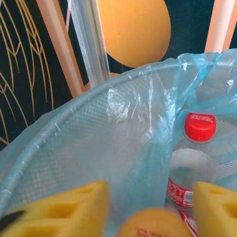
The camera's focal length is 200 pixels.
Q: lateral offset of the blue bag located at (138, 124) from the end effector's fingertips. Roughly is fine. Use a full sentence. The off-center distance of the blue bag located at (138, 124) from the gripper centerline is 1cm to the left.
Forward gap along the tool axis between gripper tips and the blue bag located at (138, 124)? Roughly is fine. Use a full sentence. The remaining forward travel before the fingers are even with the blue bag located at (138, 124) is 10cm.
